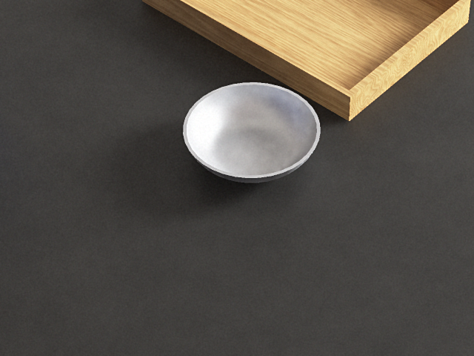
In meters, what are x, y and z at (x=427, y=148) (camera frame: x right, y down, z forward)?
(0.167, -0.026, 1.399)

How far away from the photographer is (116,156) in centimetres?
139.7

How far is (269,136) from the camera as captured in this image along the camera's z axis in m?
1.406

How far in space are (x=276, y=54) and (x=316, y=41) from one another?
6.7 cm

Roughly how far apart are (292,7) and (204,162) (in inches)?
9.84

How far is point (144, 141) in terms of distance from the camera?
4.627 feet

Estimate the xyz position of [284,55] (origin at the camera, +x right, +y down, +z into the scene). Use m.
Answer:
(0.042, -0.110, 1.443)

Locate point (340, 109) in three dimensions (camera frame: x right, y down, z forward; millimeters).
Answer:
(92, -61, 1424)

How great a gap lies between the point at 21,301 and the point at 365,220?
293mm

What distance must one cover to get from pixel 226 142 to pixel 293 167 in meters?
0.085

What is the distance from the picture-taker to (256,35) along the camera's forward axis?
1.503m

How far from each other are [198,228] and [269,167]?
0.089 meters

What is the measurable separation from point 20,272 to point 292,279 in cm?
22.2

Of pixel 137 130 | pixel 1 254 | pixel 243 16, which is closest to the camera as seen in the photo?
pixel 1 254

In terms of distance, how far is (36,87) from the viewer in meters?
1.461

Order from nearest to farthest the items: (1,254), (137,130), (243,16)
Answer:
(1,254), (137,130), (243,16)

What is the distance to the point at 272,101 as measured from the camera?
1.417 m

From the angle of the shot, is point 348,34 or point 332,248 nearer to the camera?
point 332,248

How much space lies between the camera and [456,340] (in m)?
1.250

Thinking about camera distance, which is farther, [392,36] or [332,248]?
[392,36]

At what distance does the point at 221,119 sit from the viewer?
1413 millimetres

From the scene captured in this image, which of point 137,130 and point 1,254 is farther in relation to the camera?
point 137,130

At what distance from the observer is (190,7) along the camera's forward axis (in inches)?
58.88
